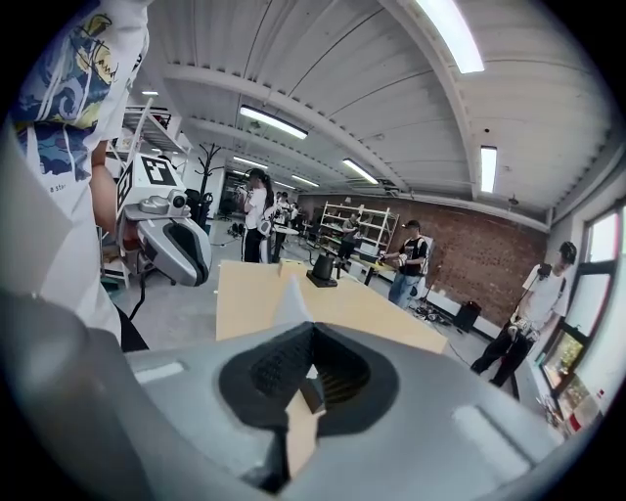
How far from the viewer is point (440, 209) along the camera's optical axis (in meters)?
3.01

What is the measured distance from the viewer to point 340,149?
303.5 centimetres

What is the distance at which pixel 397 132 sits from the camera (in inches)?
71.97

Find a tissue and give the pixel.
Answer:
(290,297)

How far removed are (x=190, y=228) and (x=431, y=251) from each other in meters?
4.23

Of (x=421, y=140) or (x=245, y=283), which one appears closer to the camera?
(x=245, y=283)

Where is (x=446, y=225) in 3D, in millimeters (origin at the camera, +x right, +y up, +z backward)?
(3251, 575, -2879)

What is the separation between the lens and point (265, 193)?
163.2cm

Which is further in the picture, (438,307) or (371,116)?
(438,307)

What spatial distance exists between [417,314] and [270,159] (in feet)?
20.83

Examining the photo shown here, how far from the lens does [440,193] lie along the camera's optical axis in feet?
10.13

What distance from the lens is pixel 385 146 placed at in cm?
234.8

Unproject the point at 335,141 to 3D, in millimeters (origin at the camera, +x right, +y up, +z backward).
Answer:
(431, 2276, -2688)

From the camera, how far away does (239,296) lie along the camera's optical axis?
1.885ft

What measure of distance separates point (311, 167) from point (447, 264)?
500.4 centimetres

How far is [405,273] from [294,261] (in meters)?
1.80

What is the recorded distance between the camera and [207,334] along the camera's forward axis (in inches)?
40.96

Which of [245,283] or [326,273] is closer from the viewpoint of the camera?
[245,283]
